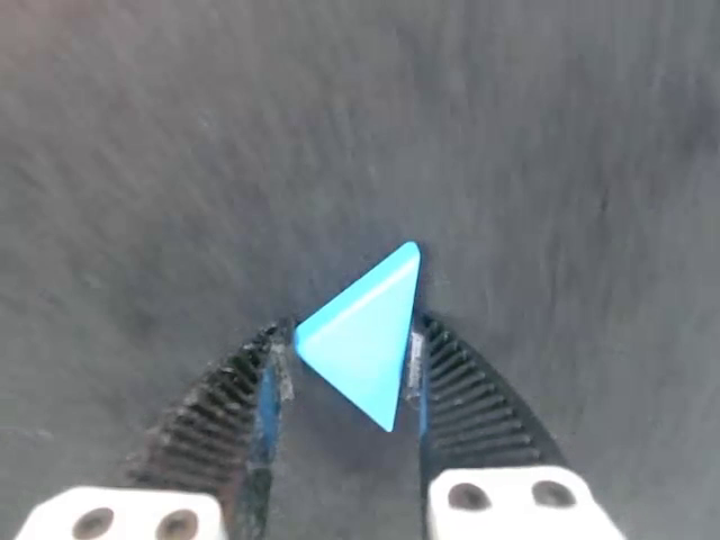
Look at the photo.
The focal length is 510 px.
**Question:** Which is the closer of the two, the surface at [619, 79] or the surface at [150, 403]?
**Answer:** the surface at [619, 79]

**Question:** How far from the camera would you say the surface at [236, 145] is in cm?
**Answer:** 9.9cm

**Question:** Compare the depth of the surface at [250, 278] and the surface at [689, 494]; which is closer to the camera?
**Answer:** the surface at [250, 278]

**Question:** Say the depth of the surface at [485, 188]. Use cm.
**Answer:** 11.2cm

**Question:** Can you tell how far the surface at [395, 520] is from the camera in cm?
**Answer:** 16.1cm

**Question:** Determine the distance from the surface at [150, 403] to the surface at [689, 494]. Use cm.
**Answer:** 18.5cm

